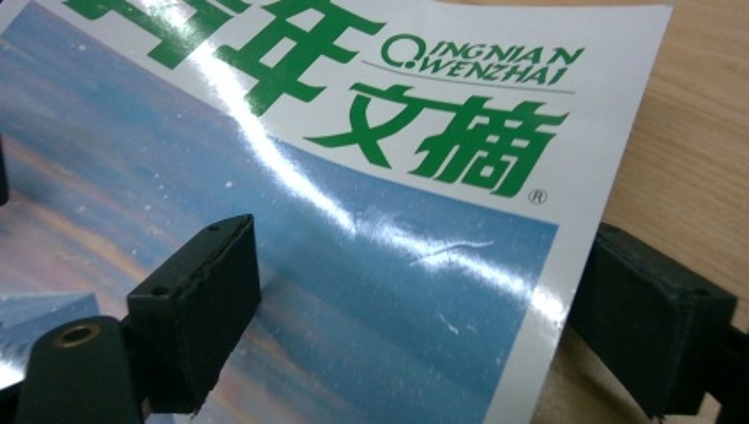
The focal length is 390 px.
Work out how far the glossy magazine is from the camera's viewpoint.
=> 10.9 centimetres
